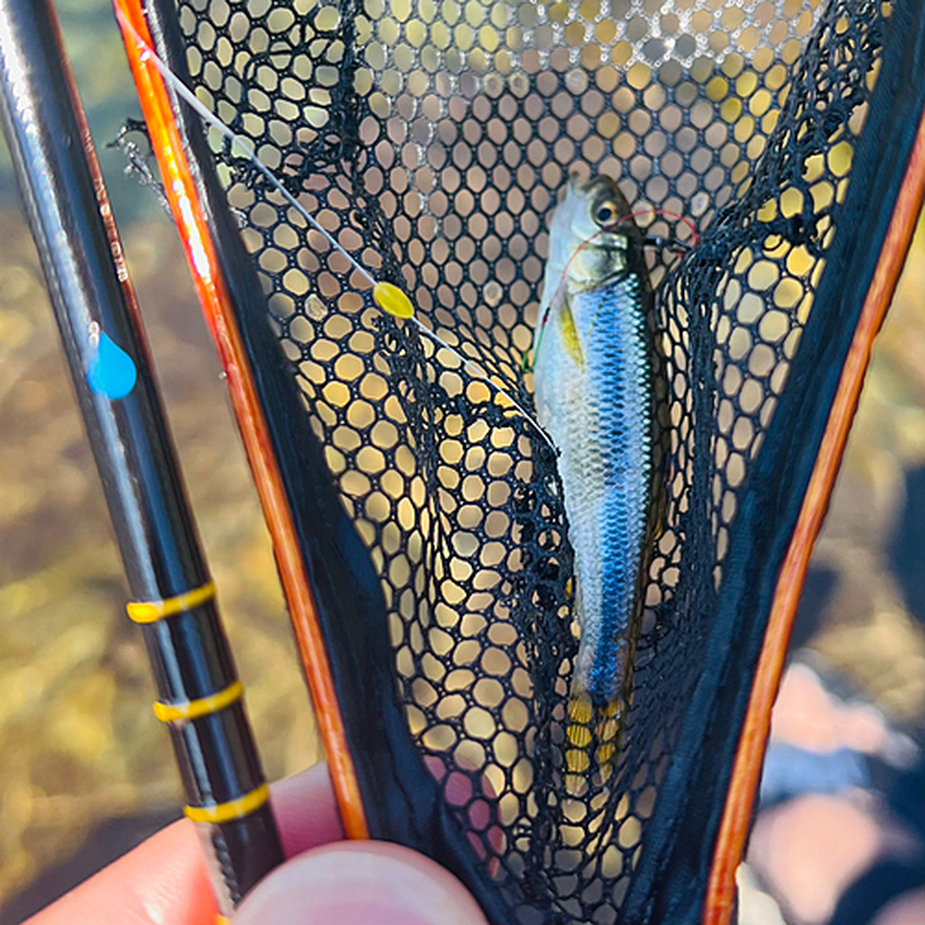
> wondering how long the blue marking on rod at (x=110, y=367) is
0.011 meters
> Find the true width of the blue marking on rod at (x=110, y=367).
0.007 meters
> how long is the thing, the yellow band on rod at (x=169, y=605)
0.012 meters
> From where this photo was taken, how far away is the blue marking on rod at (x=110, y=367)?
0.155 meters
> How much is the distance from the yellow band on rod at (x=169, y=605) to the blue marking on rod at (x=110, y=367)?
0.035 meters
